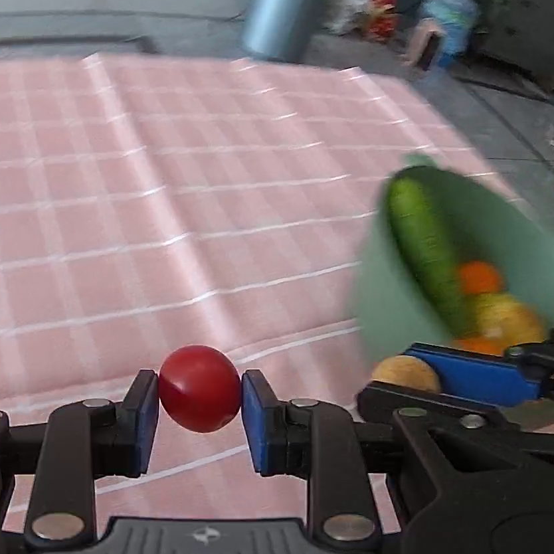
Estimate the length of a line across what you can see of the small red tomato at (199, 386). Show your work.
Physical size ≈ 2.6 cm
Edge pixels: (199, 345), (199, 433)
Size in the image = 433 - 345 = 88 px
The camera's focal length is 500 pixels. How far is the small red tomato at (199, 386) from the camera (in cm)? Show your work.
Distance = focal length · physical size / size in the image = 500 · 2.6 / 88 = 14.8 cm
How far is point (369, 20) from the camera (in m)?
1.951
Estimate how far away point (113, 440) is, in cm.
9.8
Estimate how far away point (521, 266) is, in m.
0.330
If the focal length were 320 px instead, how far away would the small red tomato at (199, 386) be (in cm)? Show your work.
Distance = focal length · physical size / size in the image = 320 · 2.6 / 88 = 9.5 cm
